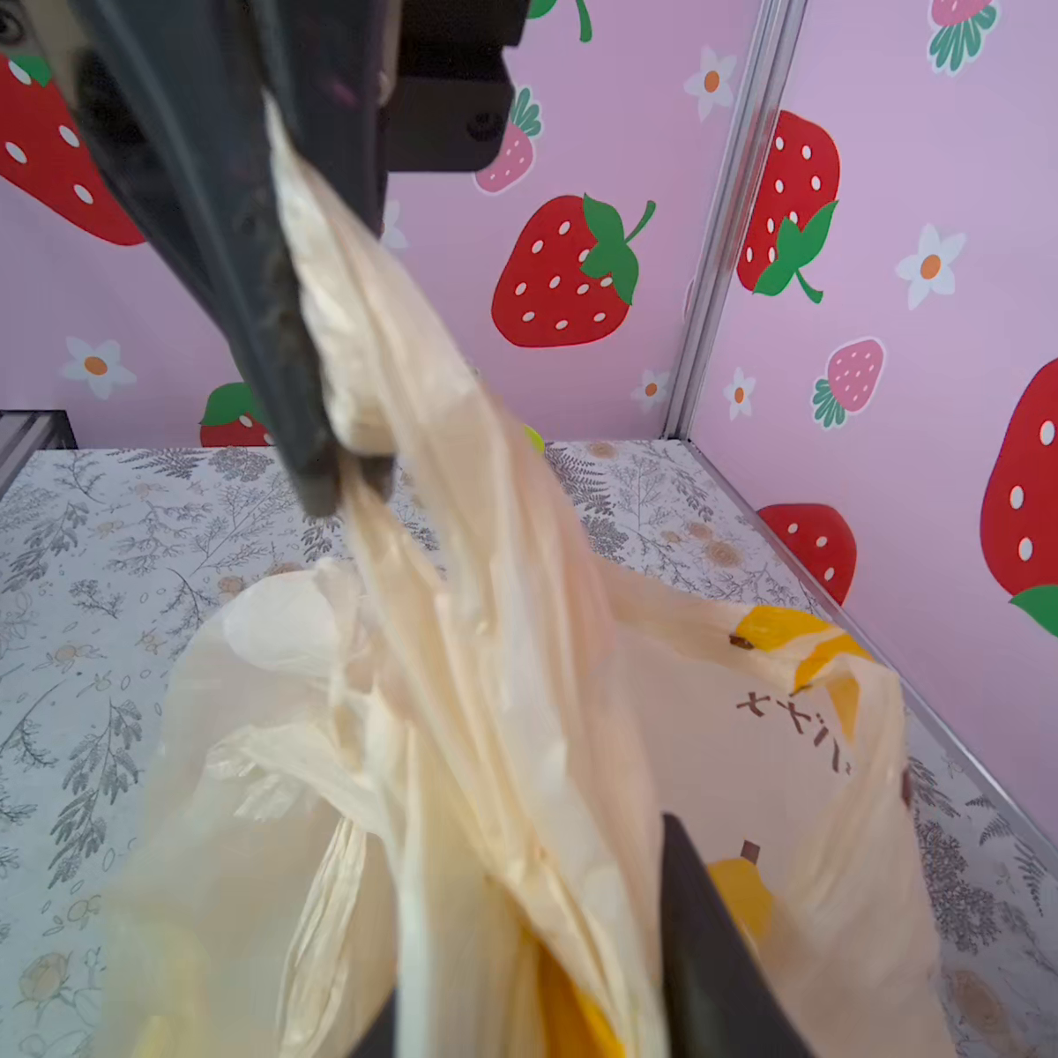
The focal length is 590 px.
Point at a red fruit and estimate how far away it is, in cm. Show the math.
Location: (573, 270)
Endpoints: (510, 255), (634, 286)
Span in pixels = √((634 - 510)² + (286 - 255)²) = 128 px
Physical span ≈ 16.1 cm
Depth = focal length × physical span / span in pixels = 590 × 16.1 / 128 = 74.2 cm
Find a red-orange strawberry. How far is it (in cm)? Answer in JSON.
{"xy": [802, 163], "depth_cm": 63.4}
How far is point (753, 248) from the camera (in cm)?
71.1
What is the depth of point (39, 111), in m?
0.496
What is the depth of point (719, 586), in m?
0.574
